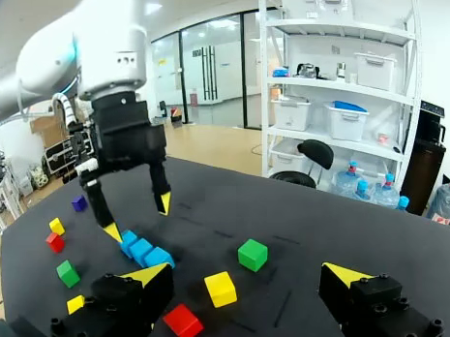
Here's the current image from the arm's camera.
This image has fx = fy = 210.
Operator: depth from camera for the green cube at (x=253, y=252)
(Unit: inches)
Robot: 10.6 in
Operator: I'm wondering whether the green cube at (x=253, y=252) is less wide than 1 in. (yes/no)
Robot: no
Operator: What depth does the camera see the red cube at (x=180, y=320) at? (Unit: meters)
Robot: 0.181 m
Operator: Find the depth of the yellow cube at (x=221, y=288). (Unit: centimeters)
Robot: 22.0 cm
